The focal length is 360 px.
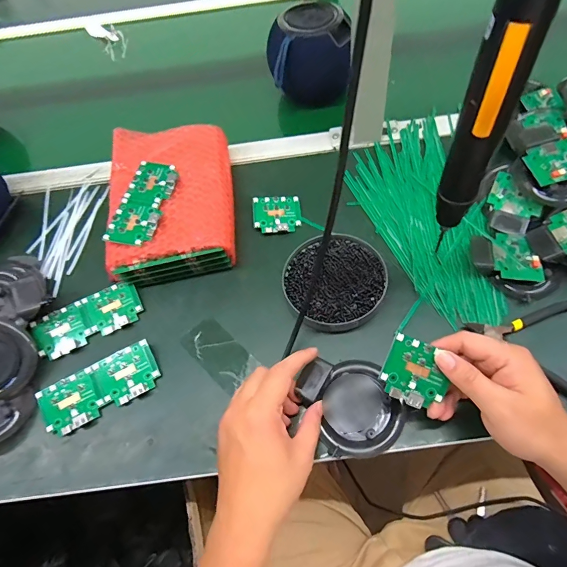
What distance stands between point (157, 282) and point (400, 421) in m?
0.310

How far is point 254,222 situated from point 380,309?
0.191 m

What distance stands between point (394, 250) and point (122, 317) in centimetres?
32.3

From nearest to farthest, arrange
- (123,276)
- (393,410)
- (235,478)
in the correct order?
(235,478), (393,410), (123,276)

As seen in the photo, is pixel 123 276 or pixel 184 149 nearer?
pixel 123 276

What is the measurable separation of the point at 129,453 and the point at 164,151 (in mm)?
353

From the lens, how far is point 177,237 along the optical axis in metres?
0.414

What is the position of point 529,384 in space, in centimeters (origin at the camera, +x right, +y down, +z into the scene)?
(18.9, 7.8, 25.9)

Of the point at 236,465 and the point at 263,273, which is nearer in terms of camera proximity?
the point at 236,465

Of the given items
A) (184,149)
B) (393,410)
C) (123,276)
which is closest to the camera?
(393,410)

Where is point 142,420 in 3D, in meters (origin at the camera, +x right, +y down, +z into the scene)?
(-0.140, 0.139, 0.372)

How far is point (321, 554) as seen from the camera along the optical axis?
42.2cm

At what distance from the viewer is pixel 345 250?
0.409 metres

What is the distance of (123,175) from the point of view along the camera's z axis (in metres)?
0.473

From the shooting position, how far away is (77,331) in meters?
0.424

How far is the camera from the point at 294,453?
0.928 feet

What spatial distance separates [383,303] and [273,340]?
12.9 centimetres

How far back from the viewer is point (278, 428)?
11.25 inches

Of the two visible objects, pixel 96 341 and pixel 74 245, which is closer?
pixel 96 341

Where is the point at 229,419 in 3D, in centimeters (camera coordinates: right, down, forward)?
(-4.4, 11.2, 29.6)

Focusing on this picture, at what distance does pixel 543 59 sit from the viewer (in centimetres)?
105.2

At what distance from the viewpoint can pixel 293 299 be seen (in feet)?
1.281

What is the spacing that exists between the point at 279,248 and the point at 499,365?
0.275 meters
